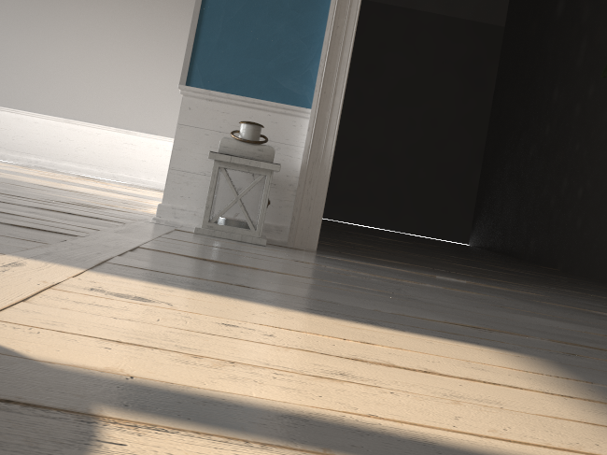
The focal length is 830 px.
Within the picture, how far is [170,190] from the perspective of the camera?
357 centimetres

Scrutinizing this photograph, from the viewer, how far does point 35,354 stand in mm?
923

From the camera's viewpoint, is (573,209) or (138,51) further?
(138,51)

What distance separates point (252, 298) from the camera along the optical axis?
169 cm

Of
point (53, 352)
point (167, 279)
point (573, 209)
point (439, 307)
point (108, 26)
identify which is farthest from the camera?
point (108, 26)

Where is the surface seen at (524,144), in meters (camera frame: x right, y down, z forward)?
(2.20, -0.82, 8.15)

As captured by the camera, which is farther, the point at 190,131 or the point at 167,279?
the point at 190,131

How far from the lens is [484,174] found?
31.2ft

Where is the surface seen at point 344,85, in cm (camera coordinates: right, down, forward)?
(18, -62, 356)

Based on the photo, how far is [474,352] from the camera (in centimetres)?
151

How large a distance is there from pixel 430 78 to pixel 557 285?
5679mm

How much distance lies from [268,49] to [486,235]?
592 centimetres

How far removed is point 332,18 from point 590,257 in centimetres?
349

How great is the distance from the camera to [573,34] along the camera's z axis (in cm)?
720

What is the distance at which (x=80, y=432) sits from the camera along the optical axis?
70 cm

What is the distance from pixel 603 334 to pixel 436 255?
120 inches

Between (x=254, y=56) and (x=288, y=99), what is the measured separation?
0.79ft

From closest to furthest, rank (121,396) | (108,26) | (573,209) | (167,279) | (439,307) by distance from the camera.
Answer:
(121,396)
(167,279)
(439,307)
(573,209)
(108,26)

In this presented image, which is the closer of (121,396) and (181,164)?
(121,396)

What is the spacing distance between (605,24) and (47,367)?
255 inches

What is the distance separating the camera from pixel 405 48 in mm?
9579

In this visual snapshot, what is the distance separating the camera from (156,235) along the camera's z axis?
2781 millimetres

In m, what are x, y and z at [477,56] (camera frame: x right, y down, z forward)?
(2.07, -2.02, 9.63)
